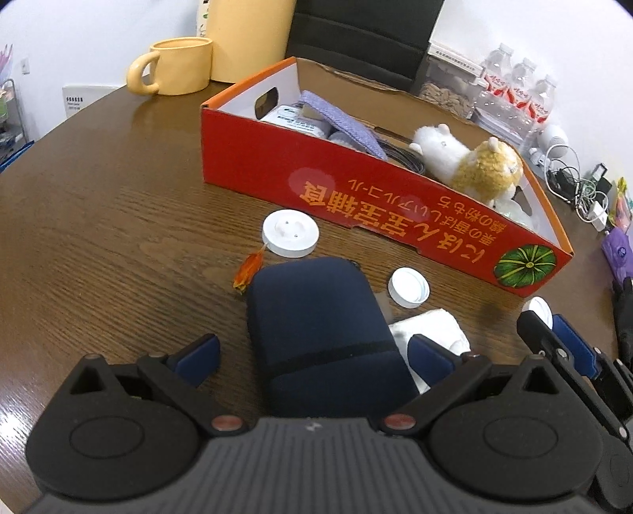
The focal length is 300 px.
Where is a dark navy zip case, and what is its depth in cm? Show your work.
Position in the image: (317, 328)
Edges: (253, 353), (389, 328)
Size in the image = sqrt((389 - 253)^2 + (353 - 328)^2) = 138 px
Actual size ≈ 6.9 cm
Distance from the camera = focal length * actual size / size in the image = 300 * 6.9 / 138 = 15.0 cm
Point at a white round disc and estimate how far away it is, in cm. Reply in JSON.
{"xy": [290, 234], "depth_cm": 20.4}
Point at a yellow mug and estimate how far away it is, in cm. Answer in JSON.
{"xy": [174, 65], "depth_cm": 30.2}
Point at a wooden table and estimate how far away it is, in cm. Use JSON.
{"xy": [119, 237], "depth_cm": 18.1}
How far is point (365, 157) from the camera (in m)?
0.178
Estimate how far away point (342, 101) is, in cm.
35.4
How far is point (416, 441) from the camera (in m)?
0.052
